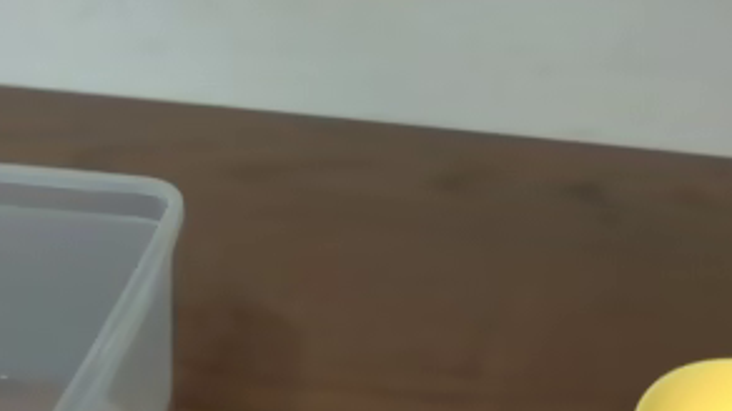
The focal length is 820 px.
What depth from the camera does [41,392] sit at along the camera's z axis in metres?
0.352

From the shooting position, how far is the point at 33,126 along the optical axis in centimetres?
58.4

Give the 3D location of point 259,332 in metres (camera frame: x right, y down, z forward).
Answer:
(-0.051, 0.062, 0.397)

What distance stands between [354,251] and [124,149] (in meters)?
0.195

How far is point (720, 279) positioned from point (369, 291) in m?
0.205

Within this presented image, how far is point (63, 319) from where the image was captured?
340 mm

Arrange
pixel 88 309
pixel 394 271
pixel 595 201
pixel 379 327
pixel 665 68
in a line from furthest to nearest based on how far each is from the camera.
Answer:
pixel 665 68 > pixel 595 201 > pixel 394 271 > pixel 379 327 > pixel 88 309

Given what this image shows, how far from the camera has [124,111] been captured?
2.027 feet

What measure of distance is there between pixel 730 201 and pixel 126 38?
44.2 cm

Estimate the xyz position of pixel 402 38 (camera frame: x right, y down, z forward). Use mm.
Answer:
(26, -117, 576)

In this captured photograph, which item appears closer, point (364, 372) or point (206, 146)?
point (364, 372)

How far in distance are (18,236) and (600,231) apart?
33.3cm

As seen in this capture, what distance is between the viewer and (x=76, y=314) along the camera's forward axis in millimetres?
338

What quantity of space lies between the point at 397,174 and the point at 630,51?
18.7cm

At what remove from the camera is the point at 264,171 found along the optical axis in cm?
54.4

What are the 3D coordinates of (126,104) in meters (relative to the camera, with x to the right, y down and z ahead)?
(-0.180, -0.077, 0.631)

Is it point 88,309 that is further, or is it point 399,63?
point 399,63

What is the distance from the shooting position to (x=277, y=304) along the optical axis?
1.374 feet

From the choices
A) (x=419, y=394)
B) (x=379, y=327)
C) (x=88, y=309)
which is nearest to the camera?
(x=88, y=309)

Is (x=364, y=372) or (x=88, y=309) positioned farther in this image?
(x=364, y=372)

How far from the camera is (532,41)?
0.567 m

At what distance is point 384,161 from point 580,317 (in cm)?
19.9

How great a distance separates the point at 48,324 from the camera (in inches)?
13.47
